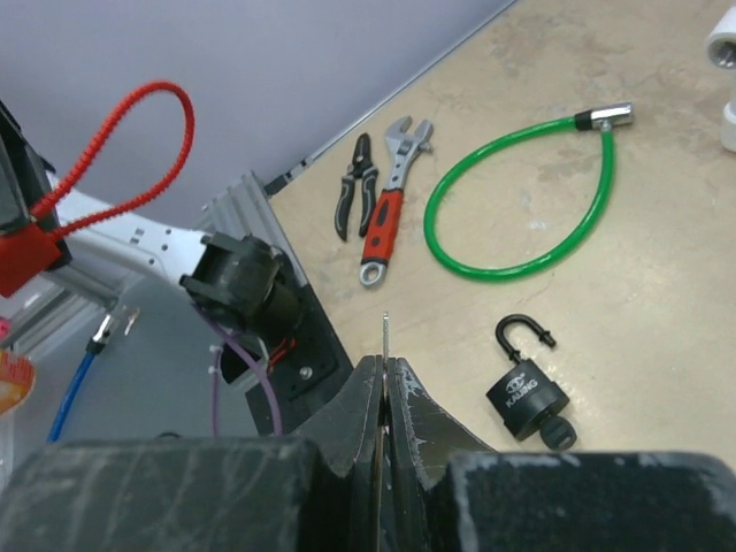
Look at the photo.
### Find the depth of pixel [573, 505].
about 3.0 cm

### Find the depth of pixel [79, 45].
about 59.5 cm

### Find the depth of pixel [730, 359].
about 37.8 cm

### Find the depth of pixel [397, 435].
about 8.5 cm

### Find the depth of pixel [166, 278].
about 49.6 cm

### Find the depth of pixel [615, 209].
about 48.5 cm

